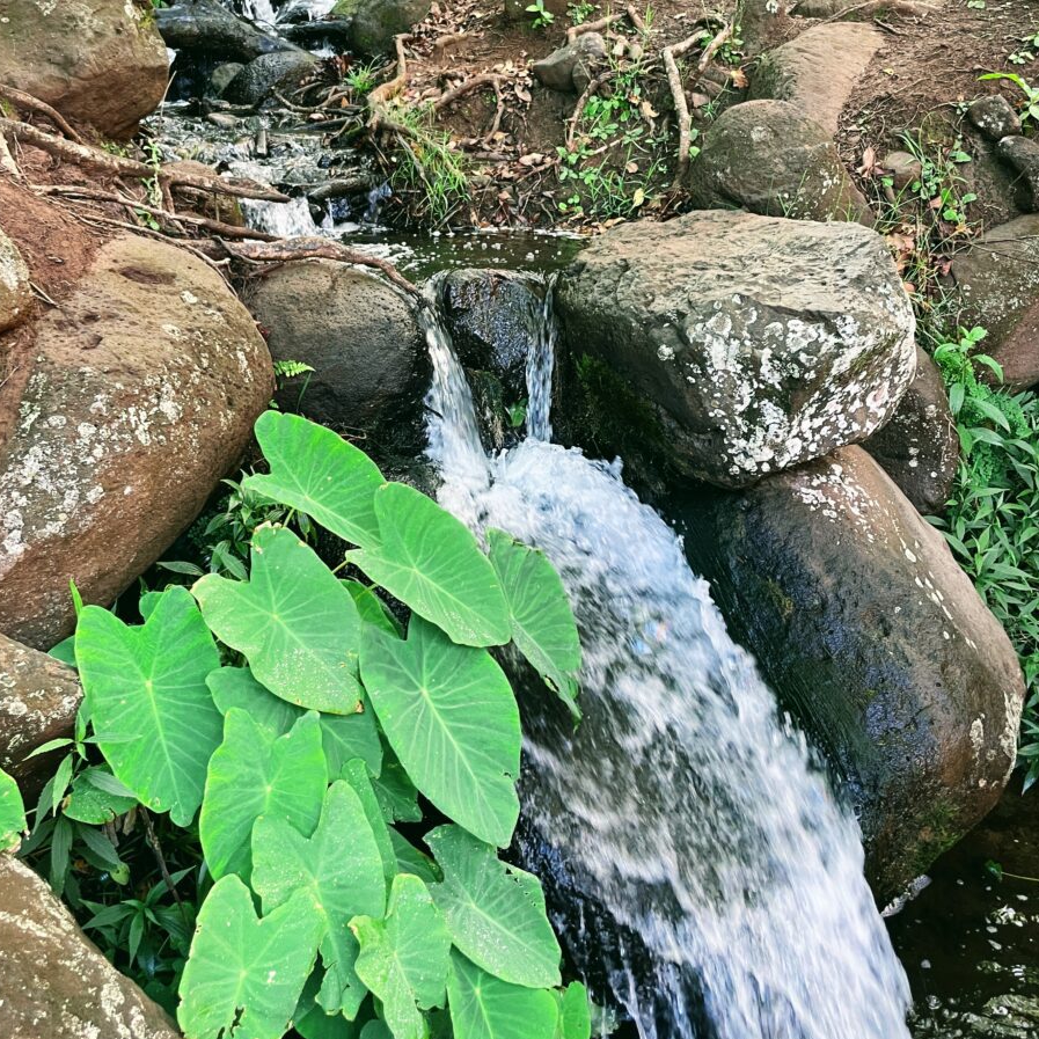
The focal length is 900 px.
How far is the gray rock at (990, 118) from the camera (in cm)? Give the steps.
Endpoints: (972, 124), (1015, 111)
Actual span ≈ 21.8 cm
Span in pixels = √((1015 - 972)² + (124 - 111)²) = 45 px
Distance = focal length × actual span / span in pixels = 900 × 21.8 / 45 = 436.0 cm
